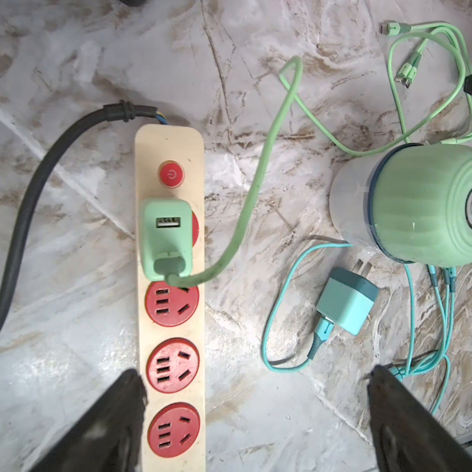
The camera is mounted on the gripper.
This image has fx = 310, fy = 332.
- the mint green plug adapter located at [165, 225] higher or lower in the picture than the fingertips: Higher.
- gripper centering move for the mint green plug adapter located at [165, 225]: Left: 0.049 m, up: 0.005 m.
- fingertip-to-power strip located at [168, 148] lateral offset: Left: 0.059 m.
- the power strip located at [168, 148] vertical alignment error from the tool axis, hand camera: Up: 0.028 m.
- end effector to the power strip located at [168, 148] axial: 0.140 m.
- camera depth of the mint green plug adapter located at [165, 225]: 0.166 m.
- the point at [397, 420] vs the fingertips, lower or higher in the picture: Lower.
